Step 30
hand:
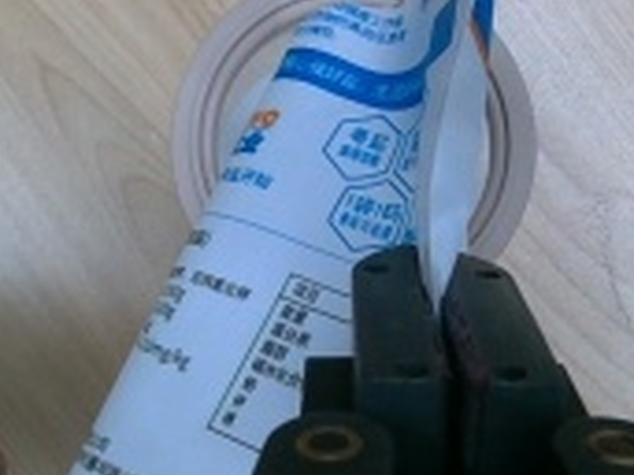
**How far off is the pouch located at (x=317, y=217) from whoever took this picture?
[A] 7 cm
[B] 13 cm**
B

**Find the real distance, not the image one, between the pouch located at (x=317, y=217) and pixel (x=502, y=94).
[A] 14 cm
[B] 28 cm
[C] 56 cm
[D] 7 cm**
D

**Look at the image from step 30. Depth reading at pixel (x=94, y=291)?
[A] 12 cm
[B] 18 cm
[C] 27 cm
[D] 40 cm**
C

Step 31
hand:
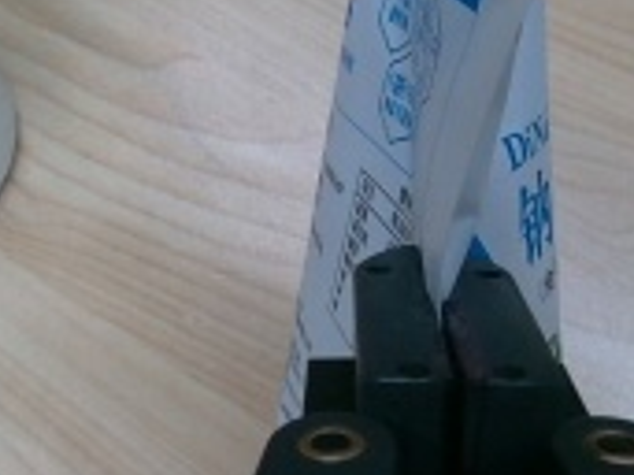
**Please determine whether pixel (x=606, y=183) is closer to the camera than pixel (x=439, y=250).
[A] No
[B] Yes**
A

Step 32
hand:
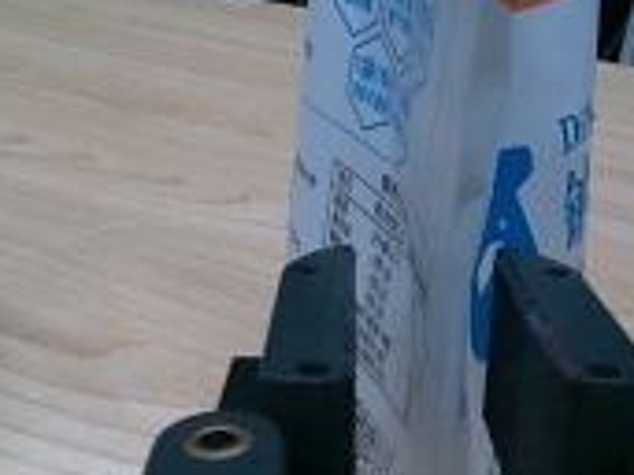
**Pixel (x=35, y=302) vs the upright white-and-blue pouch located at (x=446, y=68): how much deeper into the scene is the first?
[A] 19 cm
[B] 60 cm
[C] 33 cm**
A

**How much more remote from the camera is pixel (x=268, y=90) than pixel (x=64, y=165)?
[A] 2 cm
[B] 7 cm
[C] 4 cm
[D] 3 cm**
B

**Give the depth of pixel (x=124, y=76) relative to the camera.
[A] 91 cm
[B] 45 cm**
B

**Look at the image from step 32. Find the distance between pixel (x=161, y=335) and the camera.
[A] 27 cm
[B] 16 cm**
A

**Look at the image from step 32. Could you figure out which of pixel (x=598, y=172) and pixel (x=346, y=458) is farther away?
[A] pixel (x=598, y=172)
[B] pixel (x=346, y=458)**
A

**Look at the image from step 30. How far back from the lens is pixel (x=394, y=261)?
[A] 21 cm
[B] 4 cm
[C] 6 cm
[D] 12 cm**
D

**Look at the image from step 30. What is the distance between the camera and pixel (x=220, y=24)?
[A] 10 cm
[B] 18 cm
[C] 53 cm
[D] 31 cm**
B

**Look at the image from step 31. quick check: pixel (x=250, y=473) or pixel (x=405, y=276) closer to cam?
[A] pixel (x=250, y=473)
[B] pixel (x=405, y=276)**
B

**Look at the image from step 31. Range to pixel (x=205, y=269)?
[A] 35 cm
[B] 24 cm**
B

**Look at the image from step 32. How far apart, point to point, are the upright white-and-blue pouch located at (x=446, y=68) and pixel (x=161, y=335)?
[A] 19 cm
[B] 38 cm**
A

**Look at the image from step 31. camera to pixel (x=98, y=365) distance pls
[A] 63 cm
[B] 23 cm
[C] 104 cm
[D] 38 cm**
B

